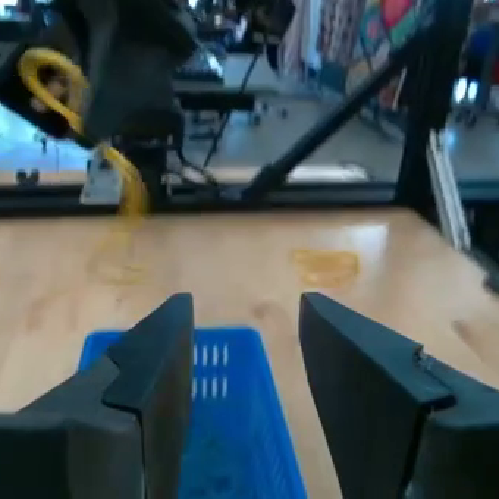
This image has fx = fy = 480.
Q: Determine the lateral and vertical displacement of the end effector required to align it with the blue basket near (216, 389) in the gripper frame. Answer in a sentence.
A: In the gripper's frame, pointing the fingers straight at the blue basket near (216, 389) calls for a shift of 3 millimeters to the left and 151 millimeters down.
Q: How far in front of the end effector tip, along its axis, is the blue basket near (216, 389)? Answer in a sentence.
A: The forward offset of the blue basket near (216, 389) from the gripper's fingertips along the gripper's pointing direction is 173 millimeters.
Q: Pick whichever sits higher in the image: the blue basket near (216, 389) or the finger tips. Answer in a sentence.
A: The finger tips are higher in the image.
